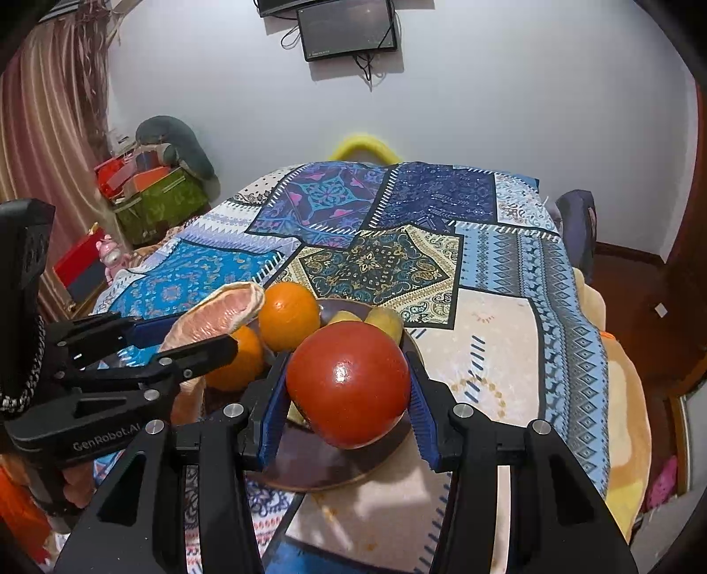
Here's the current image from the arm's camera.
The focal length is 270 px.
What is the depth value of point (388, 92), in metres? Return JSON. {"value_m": 0.938}
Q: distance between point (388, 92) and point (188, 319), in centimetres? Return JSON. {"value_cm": 121.0}
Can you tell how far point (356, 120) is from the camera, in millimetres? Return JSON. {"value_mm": 1063}
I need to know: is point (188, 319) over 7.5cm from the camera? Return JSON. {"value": true}
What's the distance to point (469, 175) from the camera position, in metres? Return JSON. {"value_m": 0.435}
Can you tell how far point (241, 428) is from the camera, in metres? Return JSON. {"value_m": 0.073}
